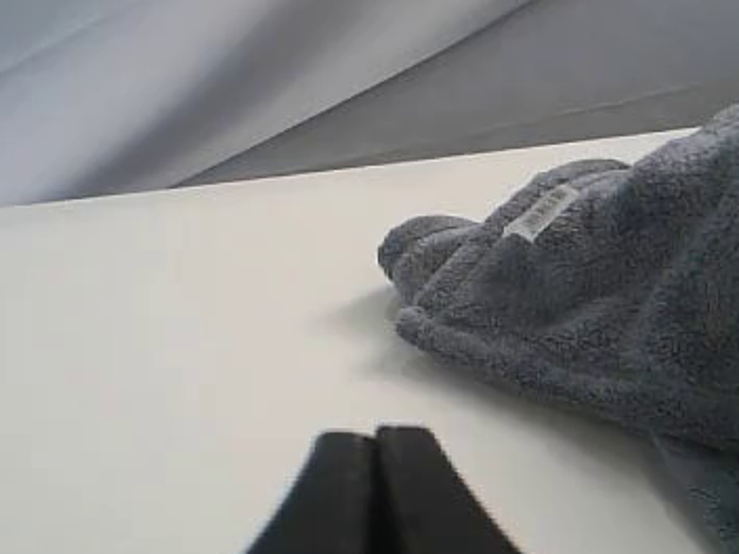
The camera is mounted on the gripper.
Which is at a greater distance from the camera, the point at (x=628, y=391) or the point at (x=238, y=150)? the point at (x=238, y=150)
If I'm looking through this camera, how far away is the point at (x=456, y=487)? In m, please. 0.098 m
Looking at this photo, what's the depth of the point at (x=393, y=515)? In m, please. 0.096 m
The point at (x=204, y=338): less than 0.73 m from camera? yes
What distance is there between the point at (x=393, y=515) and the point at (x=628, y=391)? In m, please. 0.320 m
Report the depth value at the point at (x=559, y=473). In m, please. 0.417 m
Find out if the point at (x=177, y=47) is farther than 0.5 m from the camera yes
